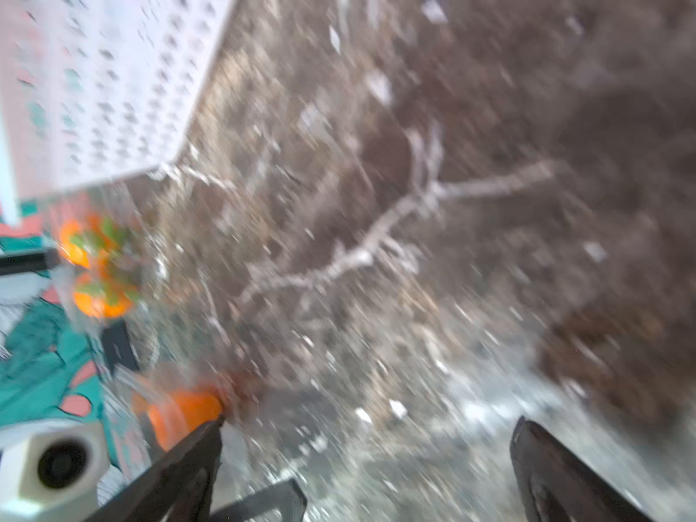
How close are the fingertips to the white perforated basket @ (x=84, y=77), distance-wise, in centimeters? approx 20.6 centimeters
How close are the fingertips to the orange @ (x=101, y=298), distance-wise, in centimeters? approx 39.3 centimeters
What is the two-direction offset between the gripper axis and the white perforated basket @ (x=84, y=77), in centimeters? 14.3 centimeters left and 10.2 centimeters up
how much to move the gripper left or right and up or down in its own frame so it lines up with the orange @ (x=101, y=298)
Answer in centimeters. 30.9 centimeters left and 9.2 centimeters down
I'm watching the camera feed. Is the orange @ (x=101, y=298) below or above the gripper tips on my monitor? above
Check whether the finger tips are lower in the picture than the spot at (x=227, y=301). yes
